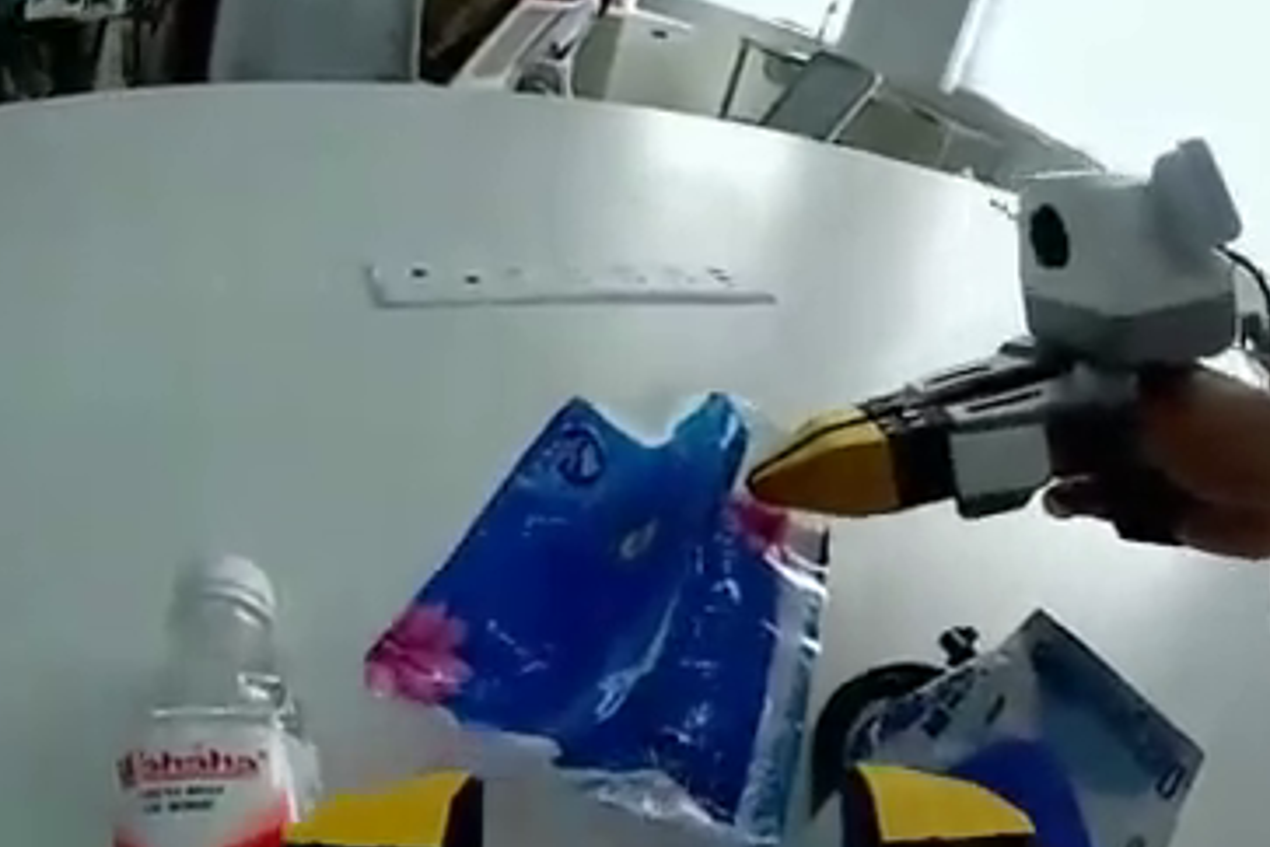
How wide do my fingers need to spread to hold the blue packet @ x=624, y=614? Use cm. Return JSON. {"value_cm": 10.2}
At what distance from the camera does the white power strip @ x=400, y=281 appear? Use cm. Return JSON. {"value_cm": 41.5}
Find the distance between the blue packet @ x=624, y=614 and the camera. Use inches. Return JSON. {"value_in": 7.6}
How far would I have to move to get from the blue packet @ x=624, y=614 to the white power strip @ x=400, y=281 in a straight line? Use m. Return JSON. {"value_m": 0.303}
